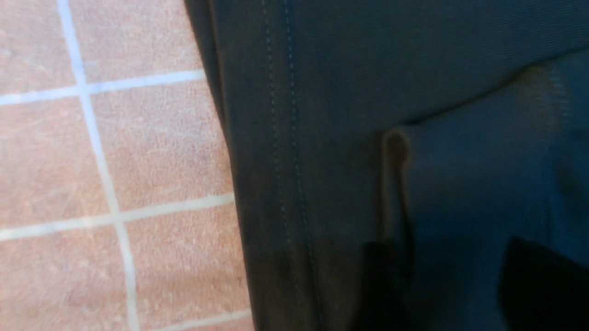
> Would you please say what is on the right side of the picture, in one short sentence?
It is a piece of dark, folded cloth with visible stitching.
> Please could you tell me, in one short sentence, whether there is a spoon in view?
No, there is no spoon in view.
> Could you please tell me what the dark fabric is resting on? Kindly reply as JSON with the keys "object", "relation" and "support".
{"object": "dark fabric", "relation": "on", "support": "speckled pinkish-orange surface with a grid of white lines"}
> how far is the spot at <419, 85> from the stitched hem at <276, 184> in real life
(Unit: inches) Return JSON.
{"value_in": 2.2}
